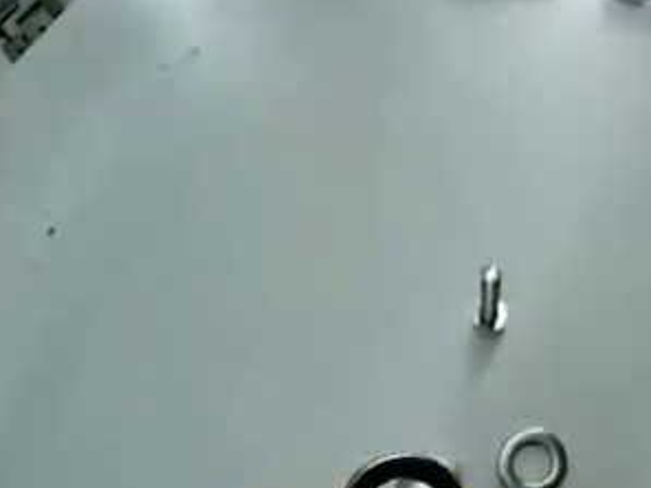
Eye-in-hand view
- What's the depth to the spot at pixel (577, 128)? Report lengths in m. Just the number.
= 0.293
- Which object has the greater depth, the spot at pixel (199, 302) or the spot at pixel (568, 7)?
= spot at pixel (568, 7)
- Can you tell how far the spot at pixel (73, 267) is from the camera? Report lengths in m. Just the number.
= 0.369
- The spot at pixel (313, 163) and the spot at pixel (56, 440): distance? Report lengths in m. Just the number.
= 0.288
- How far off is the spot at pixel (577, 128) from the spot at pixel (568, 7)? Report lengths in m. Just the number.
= 0.180
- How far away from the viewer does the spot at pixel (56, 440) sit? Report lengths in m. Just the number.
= 0.289
